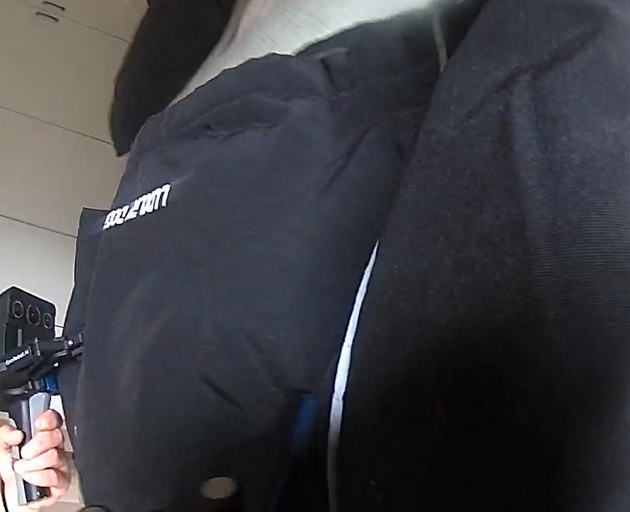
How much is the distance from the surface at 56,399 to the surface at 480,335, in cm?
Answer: Around 46.3 centimetres.
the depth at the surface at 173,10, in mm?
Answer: Looks like 778 millimetres.
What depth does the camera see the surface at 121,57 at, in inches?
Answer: Maybe 68.1 inches.
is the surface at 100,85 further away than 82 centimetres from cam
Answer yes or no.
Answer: yes
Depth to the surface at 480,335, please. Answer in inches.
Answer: 2.9 inches from the camera.
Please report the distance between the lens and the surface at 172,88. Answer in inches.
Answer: Close to 34.6 inches.
